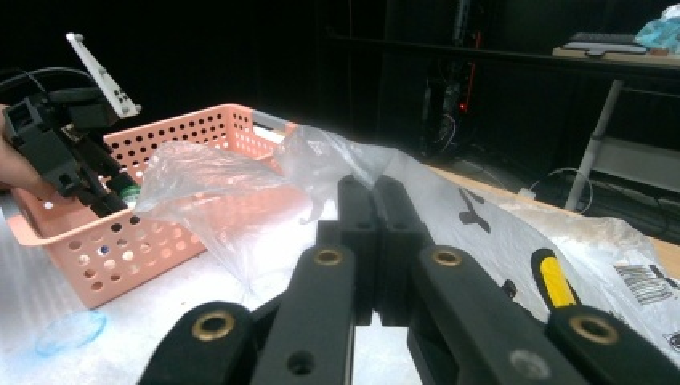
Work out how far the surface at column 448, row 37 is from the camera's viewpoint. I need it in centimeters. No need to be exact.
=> About 176 cm
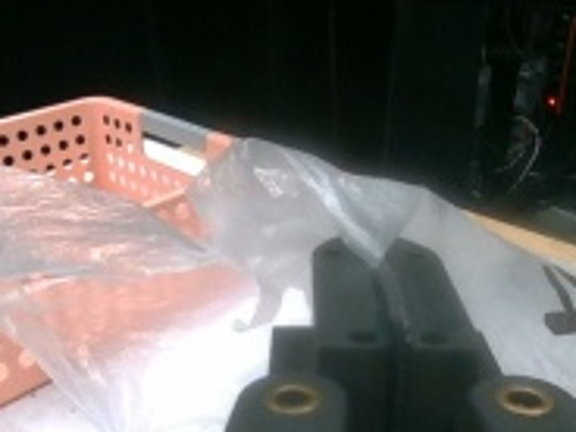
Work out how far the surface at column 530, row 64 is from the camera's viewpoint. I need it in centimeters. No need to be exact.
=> About 186 cm
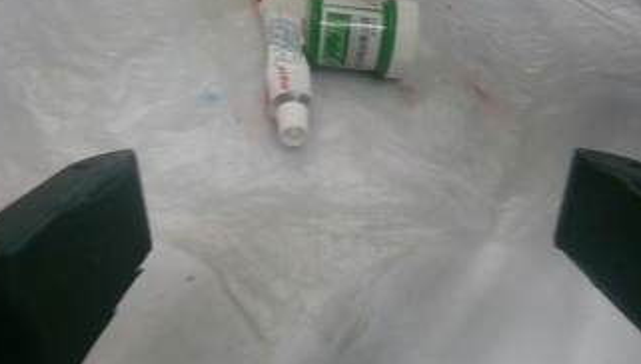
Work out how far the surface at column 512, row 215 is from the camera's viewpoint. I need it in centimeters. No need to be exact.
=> About 20 cm
